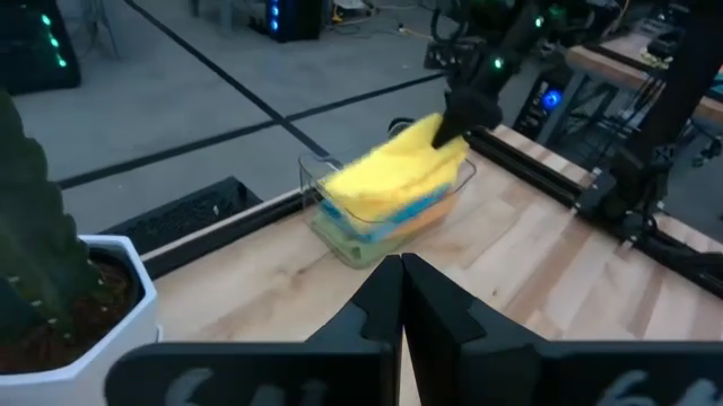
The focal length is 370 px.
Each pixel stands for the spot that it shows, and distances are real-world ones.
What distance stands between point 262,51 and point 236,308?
328.9 centimetres

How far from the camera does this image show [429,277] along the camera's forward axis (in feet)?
0.282

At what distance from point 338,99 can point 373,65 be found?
86.1 centimetres

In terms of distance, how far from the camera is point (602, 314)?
549mm

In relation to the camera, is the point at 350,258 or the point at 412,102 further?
the point at 412,102

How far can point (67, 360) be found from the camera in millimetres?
259

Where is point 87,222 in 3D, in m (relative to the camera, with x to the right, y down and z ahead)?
(-1.199, 0.068, 1.564)

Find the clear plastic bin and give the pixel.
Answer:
(452, 201)

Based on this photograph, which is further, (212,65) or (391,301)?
(212,65)

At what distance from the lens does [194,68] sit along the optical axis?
9.189 ft

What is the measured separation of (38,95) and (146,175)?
3.481 ft

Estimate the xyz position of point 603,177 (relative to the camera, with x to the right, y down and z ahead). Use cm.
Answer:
(49.1, -6.1, 74.5)

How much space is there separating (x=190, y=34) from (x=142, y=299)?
3.672 metres

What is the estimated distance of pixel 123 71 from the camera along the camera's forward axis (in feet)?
8.468

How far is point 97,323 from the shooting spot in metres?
0.284

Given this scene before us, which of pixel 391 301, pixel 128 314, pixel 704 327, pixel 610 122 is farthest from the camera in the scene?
pixel 610 122

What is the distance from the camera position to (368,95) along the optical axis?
2998mm

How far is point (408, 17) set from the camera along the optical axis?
4.890m
